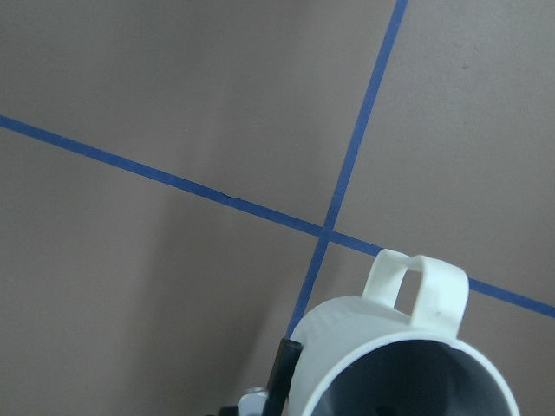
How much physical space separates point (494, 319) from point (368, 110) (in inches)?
8.76

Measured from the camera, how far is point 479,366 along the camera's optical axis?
179 millimetres

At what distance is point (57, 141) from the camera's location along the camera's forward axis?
14.45 inches

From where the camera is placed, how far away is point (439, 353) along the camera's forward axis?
200mm

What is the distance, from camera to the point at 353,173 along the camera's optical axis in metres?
0.368

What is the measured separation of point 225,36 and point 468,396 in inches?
13.17

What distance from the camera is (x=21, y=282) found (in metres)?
0.365

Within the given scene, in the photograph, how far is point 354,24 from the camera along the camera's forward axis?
1.211 feet

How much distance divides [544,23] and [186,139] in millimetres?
346

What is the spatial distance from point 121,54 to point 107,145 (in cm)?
8.4

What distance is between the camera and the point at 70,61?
1.206ft

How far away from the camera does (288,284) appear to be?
367mm

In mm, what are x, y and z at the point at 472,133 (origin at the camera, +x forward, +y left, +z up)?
(369, -178, 70)

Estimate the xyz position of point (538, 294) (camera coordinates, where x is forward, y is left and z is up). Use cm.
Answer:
(36.7, -23.9, -7.7)

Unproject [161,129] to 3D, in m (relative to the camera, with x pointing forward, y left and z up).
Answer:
(0.367, 0.106, 0.074)

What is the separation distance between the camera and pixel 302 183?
368mm

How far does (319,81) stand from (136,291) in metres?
0.254

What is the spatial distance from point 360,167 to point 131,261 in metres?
0.225
